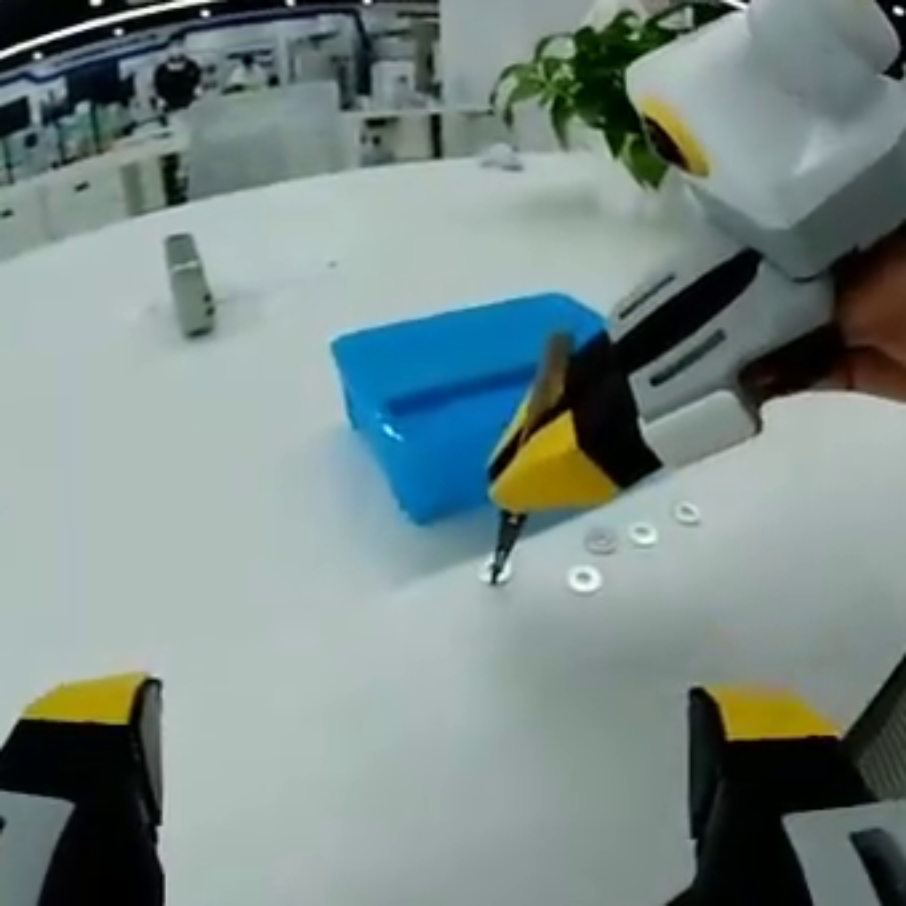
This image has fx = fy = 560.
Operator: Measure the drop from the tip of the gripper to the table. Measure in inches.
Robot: 3.7 inches
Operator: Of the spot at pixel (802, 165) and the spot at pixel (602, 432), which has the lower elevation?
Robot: The spot at pixel (602, 432)
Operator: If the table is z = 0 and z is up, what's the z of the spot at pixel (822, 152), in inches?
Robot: 7.8 inches
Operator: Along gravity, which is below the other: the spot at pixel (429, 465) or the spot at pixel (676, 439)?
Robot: The spot at pixel (429, 465)
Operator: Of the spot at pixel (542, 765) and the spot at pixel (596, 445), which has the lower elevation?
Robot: The spot at pixel (542, 765)
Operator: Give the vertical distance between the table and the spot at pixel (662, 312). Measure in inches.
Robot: 5.1 inches
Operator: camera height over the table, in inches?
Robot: 8.2 inches
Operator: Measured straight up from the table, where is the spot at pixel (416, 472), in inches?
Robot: 1.5 inches
